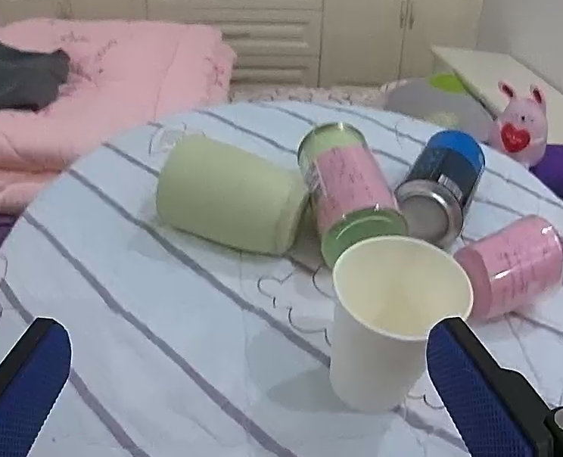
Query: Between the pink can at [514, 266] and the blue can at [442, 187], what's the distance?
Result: approx. 3.6 in
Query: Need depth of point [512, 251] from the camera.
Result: approx. 11.6 in
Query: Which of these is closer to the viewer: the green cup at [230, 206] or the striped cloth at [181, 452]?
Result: the striped cloth
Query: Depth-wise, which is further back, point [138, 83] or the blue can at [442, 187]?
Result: point [138, 83]
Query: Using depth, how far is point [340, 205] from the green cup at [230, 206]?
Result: approx. 3.1 in
